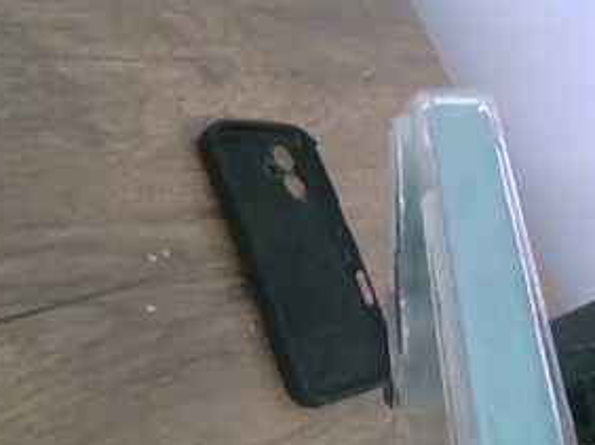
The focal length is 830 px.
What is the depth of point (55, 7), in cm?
38.0
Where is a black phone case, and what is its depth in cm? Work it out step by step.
Location: (294, 243)
Endpoints: (250, 120), (349, 394)
Apparent size = sqrt((349 - 250)^2 + (394 - 120)^2) = 291 px
Real size ≈ 15.3 cm
Distance = focal length * real size / apparent size = 830 * 15.3 / 291 = 43.6 cm
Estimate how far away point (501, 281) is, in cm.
8.7
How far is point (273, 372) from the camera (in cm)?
39.0
